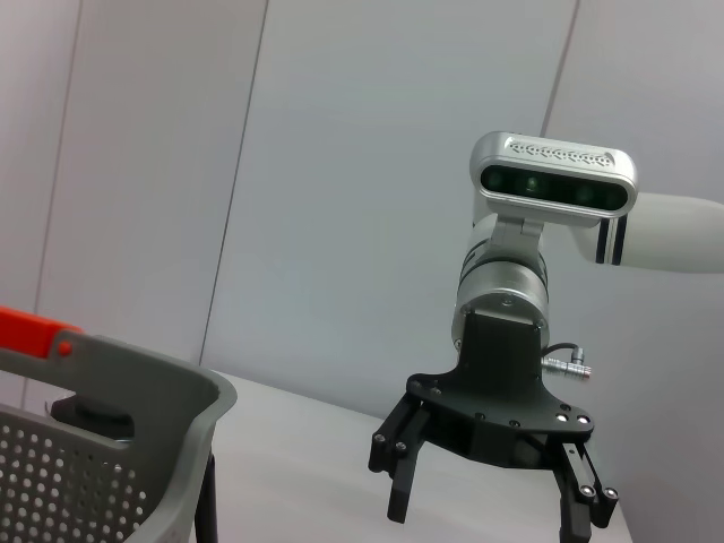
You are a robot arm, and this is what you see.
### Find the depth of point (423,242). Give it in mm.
About 890 mm

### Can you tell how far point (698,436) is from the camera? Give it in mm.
About 824 mm

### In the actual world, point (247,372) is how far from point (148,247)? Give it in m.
About 0.278 m

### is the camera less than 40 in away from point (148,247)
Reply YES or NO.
YES

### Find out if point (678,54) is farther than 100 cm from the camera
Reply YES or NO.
NO

